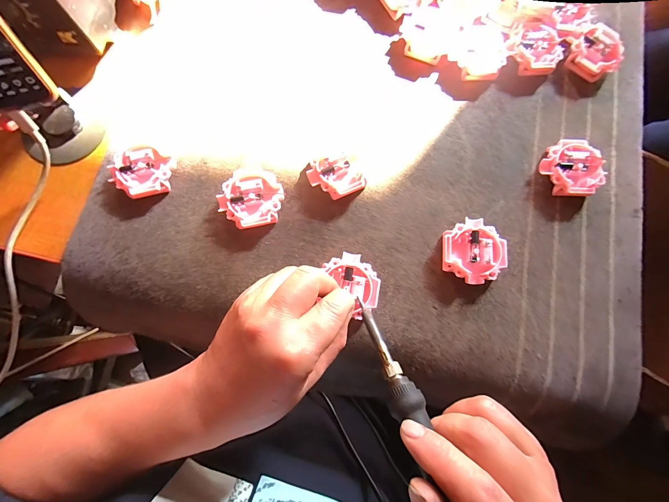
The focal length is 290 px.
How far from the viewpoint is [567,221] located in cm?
27.0

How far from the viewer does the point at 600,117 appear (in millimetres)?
293

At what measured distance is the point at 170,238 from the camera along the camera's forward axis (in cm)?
26.0

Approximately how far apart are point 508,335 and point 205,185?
0.297 metres

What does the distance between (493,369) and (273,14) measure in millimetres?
408

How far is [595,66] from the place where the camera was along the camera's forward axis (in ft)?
0.951

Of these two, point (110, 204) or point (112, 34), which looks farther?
point (112, 34)

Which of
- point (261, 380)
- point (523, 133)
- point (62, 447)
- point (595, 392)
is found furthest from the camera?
point (523, 133)

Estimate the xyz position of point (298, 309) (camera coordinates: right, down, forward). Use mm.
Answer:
(-23, 38, 188)

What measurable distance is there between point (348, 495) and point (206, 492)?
12.4 centimetres

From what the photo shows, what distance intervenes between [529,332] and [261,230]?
0.245 metres

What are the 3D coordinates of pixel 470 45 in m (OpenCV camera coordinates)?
(0.133, -0.201, 0.289)

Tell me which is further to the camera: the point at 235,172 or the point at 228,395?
the point at 235,172

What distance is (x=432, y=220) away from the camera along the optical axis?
26.7 cm

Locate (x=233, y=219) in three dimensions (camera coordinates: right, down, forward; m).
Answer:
(-0.087, -0.027, 0.253)

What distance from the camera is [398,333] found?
248 millimetres

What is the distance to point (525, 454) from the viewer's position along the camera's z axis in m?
0.164

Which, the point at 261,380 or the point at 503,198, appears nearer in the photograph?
the point at 261,380

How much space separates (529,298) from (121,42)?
472 millimetres

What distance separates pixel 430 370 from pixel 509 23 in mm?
349

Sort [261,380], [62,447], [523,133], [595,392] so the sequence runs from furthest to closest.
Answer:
[523,133] > [595,392] > [62,447] > [261,380]

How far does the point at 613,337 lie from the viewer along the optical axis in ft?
0.813

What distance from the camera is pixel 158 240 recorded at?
0.854ft
